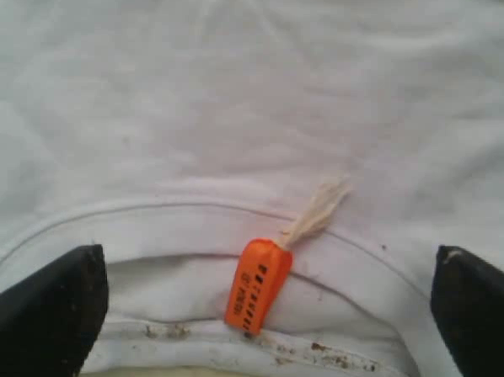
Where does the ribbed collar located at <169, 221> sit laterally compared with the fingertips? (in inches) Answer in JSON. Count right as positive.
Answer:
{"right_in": -1.5}
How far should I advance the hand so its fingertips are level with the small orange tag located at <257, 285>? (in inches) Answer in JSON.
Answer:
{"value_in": 0.7}
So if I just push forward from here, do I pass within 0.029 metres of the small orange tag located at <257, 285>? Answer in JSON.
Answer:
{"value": true}
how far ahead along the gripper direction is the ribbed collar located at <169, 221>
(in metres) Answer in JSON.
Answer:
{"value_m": 0.033}
